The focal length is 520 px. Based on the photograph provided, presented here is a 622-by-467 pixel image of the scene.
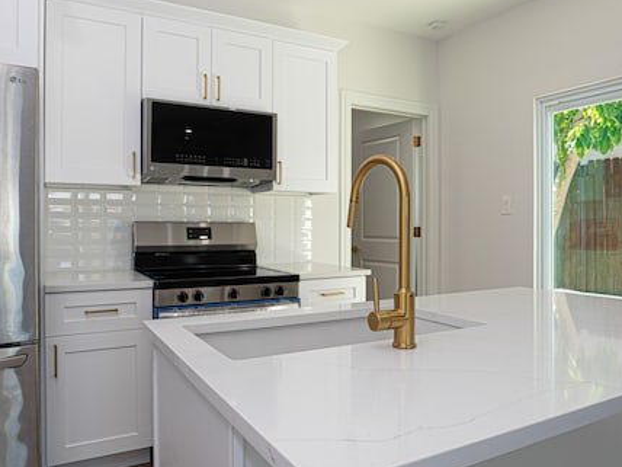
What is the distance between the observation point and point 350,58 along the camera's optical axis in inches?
148

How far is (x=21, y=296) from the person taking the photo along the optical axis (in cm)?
198

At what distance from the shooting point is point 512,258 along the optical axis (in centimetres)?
364

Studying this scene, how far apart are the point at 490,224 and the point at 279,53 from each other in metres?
1.96

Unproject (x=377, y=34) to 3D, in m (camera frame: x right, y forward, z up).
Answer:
(0.50, 3.90, 1.52)

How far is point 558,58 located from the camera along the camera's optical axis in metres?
3.28

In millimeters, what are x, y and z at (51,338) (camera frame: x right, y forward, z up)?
(-1142, 2253, -459)

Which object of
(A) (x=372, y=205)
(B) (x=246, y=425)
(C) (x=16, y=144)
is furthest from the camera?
(A) (x=372, y=205)

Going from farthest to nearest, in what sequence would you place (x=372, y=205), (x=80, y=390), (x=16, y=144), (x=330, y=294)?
1. (x=372, y=205)
2. (x=330, y=294)
3. (x=80, y=390)
4. (x=16, y=144)

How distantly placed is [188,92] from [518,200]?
2.31m

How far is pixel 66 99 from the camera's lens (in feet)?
8.13

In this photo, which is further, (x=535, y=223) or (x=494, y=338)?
(x=535, y=223)

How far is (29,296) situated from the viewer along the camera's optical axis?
2.00 metres

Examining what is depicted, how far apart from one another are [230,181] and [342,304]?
5.45 feet

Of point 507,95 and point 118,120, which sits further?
point 507,95

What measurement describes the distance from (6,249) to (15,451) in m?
0.79

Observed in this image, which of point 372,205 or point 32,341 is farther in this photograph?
point 372,205

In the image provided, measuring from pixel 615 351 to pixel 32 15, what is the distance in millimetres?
2356

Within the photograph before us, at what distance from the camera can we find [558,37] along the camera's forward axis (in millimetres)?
3270

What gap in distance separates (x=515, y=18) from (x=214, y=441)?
360 cm

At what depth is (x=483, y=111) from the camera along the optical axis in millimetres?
3841

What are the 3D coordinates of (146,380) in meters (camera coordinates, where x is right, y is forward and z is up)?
(-0.79, 2.46, -0.70)

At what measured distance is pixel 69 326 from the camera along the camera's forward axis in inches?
90.2
